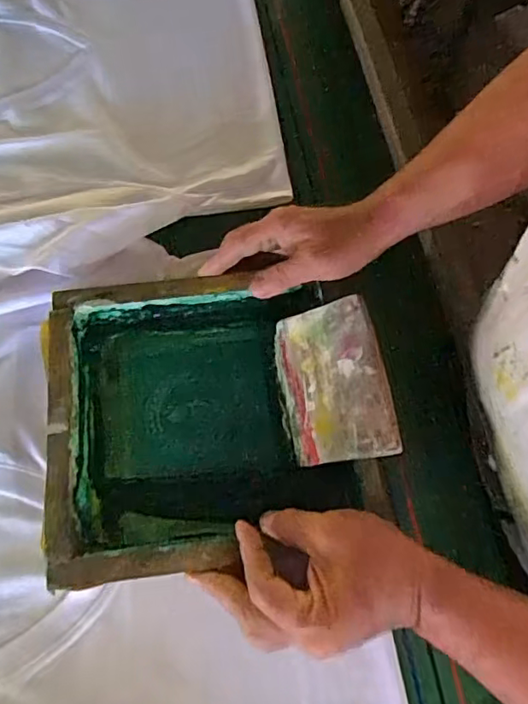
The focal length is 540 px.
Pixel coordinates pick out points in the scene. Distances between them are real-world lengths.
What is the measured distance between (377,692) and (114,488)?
0.255m

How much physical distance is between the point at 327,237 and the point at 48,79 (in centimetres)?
42.2

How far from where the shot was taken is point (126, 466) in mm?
494

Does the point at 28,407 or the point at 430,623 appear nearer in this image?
the point at 430,623

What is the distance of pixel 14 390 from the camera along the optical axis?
1.681 ft

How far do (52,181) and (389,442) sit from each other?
42.9cm

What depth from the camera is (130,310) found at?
50.4cm

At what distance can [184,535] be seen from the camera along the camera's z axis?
47.9cm

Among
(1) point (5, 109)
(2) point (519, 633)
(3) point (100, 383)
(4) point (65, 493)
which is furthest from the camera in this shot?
(1) point (5, 109)

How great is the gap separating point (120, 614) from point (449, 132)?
1.593 feet

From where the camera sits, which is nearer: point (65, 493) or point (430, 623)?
point (430, 623)

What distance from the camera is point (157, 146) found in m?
0.583

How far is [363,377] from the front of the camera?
1.465ft

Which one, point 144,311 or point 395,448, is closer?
point 395,448

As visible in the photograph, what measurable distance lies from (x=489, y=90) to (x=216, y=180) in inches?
10.86

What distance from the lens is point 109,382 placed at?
0.505 meters

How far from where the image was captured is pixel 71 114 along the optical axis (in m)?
0.585

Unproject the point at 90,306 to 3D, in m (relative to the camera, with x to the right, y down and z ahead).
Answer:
(-0.158, -0.045, 0.484)

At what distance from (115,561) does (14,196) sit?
0.379 meters

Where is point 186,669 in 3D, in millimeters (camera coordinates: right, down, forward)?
(-63, 240, 473)

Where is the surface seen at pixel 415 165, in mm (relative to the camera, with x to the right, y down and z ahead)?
(132, -166, 458)

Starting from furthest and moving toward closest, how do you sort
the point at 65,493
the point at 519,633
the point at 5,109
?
the point at 5,109
the point at 65,493
the point at 519,633

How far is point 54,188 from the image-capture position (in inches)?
21.89
